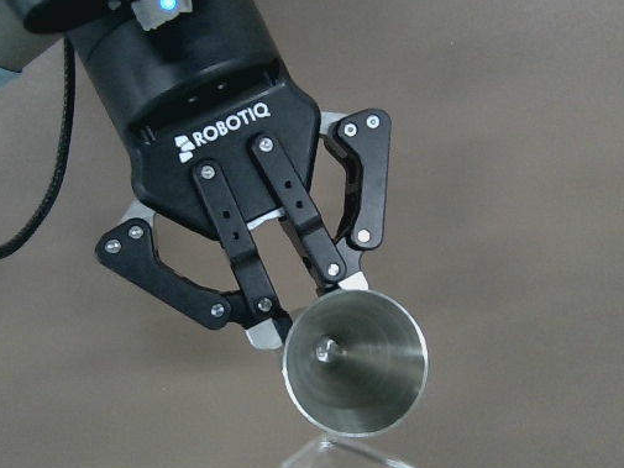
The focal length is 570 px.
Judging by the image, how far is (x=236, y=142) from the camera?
0.235m

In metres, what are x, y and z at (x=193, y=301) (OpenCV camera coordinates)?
(-0.047, 0.027, 0.225)

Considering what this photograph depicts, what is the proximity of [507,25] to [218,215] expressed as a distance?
358mm

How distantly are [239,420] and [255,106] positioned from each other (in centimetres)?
23.0

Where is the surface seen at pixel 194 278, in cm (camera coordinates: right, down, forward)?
(-8.8, 3.3, 42.3)

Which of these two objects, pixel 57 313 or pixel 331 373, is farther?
pixel 57 313

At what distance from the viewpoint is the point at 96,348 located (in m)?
0.409

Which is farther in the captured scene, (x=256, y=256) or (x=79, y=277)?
(x=79, y=277)

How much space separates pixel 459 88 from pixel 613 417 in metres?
0.261

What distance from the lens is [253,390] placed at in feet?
1.266

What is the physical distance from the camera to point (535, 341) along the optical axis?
379 millimetres

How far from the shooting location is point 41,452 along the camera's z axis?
1.262 ft

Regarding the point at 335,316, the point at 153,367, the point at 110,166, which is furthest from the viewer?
the point at 110,166

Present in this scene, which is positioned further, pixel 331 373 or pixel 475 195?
pixel 475 195

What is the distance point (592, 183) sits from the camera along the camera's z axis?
0.417m

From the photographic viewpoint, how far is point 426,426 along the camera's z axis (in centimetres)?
36.6

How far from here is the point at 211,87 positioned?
0.219m

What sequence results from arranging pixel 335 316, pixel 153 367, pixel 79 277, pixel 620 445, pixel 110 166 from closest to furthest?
pixel 335 316 < pixel 620 445 < pixel 153 367 < pixel 79 277 < pixel 110 166

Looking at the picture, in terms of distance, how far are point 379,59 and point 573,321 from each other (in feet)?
0.829

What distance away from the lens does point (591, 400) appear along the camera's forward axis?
0.362 metres

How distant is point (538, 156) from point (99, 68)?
325 millimetres

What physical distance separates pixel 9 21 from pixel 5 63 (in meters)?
0.026

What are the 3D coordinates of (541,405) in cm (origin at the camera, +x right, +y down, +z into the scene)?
(14.5, 10.9, 36.3)
